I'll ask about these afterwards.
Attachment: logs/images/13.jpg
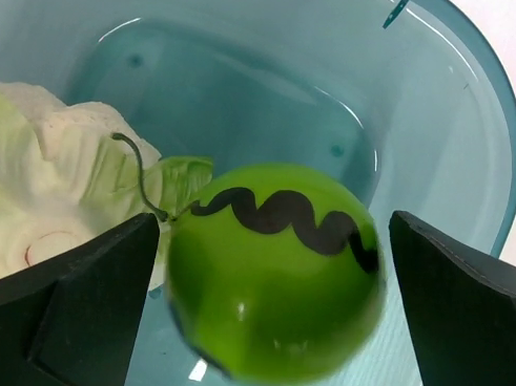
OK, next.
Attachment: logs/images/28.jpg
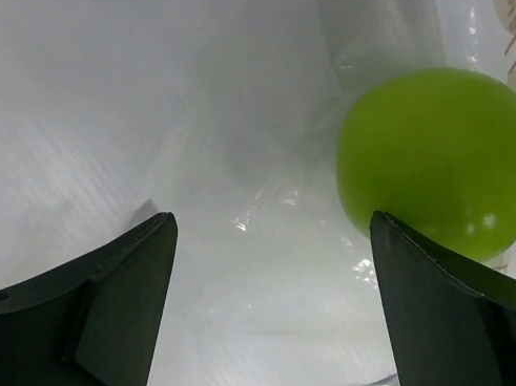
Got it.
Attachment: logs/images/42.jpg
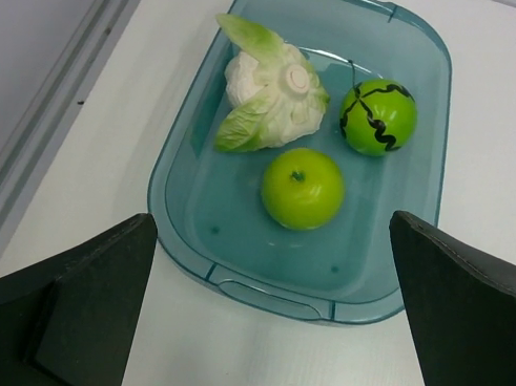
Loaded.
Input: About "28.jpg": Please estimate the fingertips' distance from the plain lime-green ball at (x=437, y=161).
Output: 6.2 cm
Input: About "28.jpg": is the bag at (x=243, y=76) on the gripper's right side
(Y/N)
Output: N
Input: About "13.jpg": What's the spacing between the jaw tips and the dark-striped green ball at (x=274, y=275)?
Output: 3.0 cm
